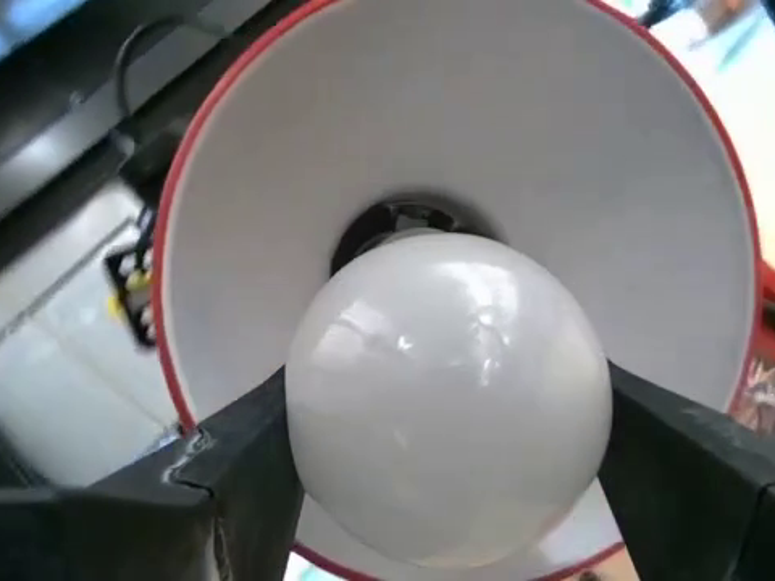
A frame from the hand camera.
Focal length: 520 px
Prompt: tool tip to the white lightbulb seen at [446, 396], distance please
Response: 31 millimeters.

